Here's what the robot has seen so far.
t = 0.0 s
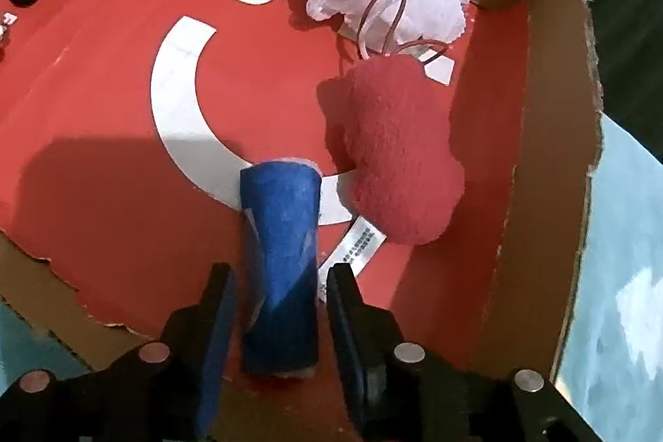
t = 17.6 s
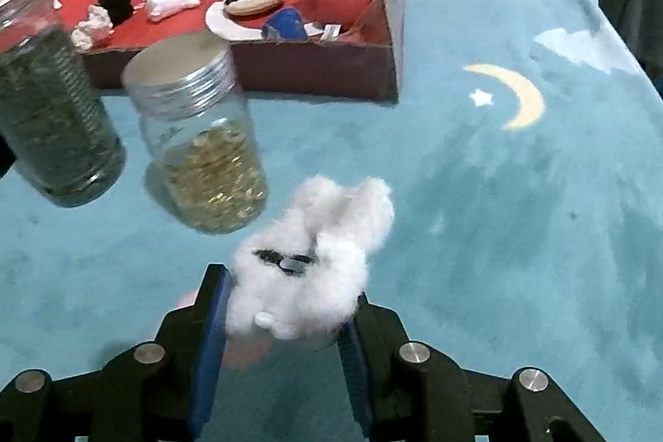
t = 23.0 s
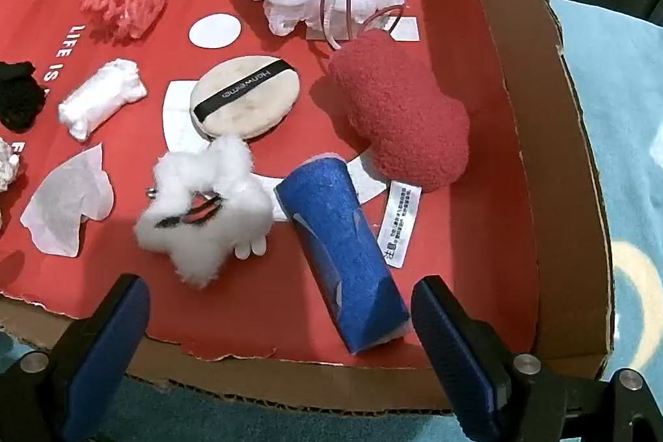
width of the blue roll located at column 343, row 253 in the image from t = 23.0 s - 1.0 inches
